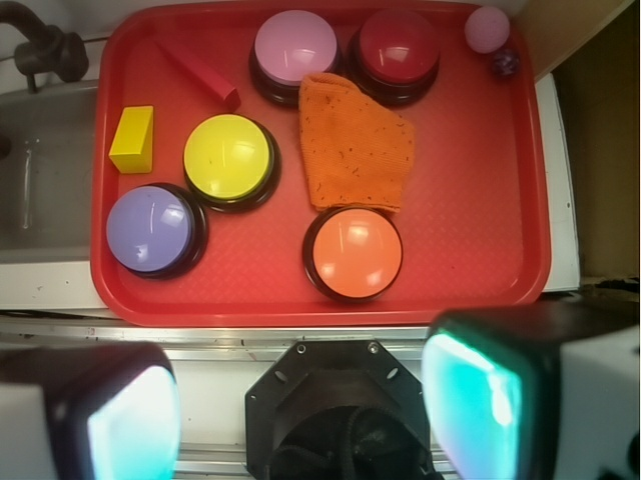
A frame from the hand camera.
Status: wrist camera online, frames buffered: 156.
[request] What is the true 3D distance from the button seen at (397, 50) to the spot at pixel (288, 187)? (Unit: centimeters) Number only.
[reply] 15.3
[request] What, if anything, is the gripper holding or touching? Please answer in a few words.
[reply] Nothing at all.
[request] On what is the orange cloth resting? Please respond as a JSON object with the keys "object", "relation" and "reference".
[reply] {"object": "orange cloth", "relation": "on", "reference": "red tray"}
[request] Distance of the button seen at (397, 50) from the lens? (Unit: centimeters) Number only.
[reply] 28.0
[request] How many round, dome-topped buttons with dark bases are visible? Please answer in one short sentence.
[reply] There are five such buttons.
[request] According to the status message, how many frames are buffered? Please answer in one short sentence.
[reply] The status message reports 156 buffered frames.
